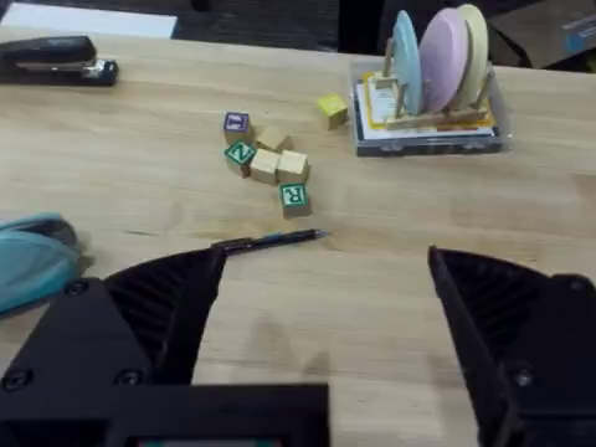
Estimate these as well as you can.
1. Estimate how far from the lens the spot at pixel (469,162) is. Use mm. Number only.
572
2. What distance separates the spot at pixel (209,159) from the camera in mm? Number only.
585
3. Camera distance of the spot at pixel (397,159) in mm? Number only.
577
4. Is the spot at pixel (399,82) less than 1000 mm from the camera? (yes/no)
yes
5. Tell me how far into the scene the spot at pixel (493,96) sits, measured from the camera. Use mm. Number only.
575
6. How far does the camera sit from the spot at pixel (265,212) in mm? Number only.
547
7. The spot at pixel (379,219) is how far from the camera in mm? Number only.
539
